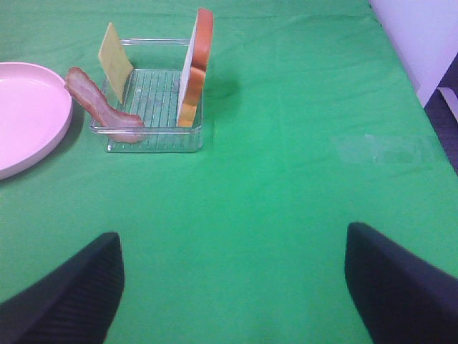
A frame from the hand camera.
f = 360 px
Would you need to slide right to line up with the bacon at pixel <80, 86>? nope
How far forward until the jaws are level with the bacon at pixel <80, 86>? ~323 millimeters
